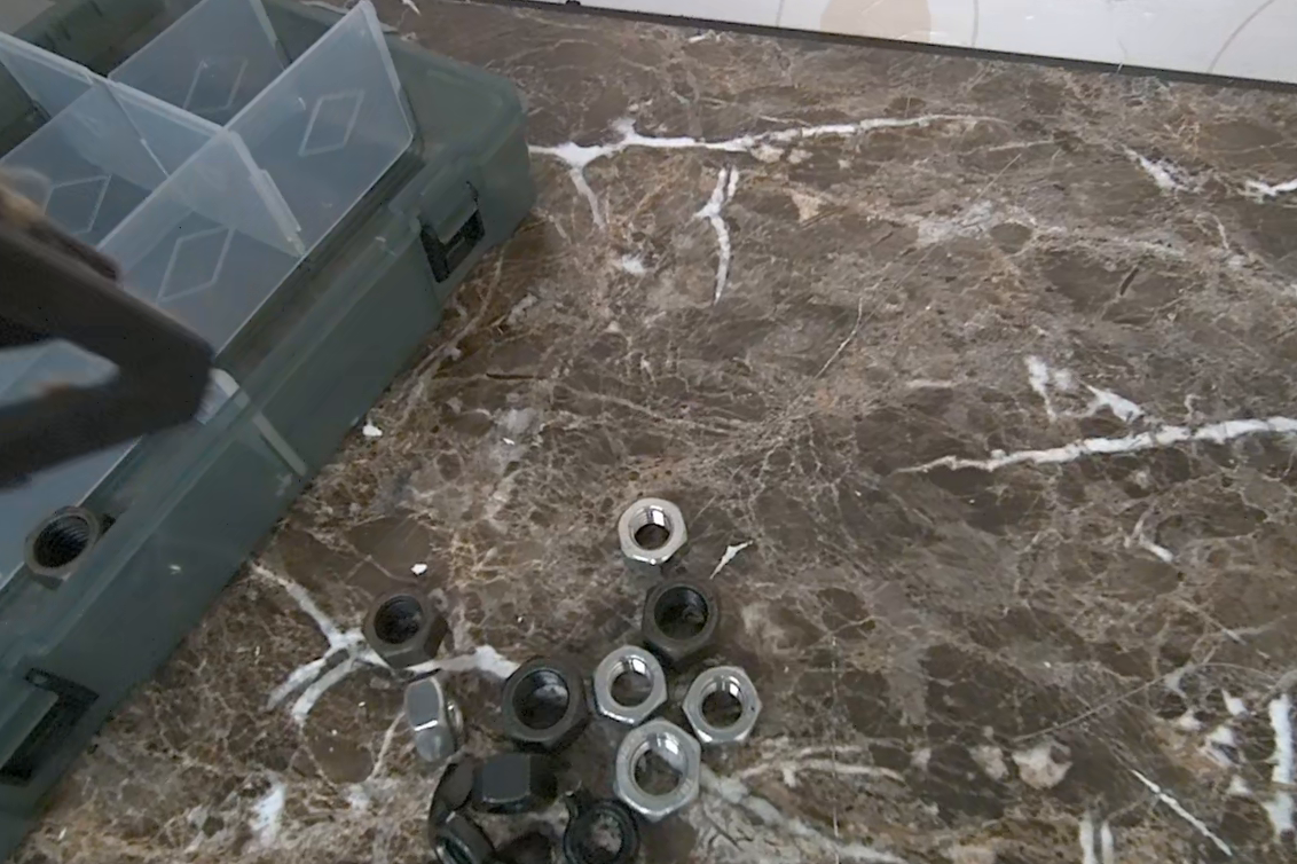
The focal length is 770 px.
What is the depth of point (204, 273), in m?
0.265
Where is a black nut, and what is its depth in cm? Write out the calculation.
Location: (676, 606)
Endpoints: (680, 579), (680, 666)
Apparent size = 666 − 579 = 87 px
Physical size ≈ 2.5 cm
Distance = focal length × physical size / apparent size = 770 × 2.5 / 87 = 22.1 cm
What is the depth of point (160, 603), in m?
0.223
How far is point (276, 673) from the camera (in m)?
0.239
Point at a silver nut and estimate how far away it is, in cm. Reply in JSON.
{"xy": [630, 668], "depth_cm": 23.6}
